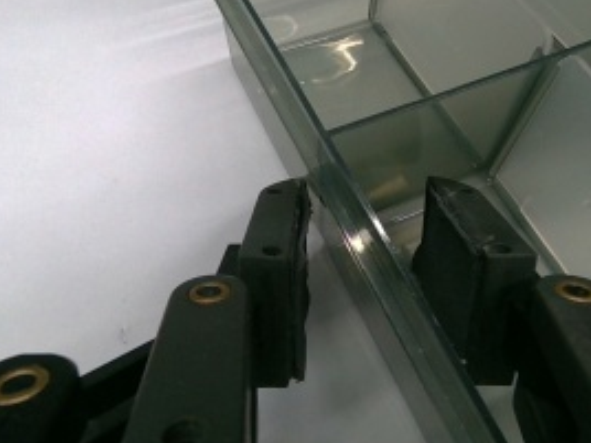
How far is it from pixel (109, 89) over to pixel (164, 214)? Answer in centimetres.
About 4.6 centimetres.

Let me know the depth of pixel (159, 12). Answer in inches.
6.1 inches from the camera.

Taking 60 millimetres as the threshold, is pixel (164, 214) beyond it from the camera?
yes

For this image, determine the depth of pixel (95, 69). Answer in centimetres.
Roughly 14.4 centimetres from the viewpoint.

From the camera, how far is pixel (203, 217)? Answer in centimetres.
I'd estimate 12.0 centimetres.

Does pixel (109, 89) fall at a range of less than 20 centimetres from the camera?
yes

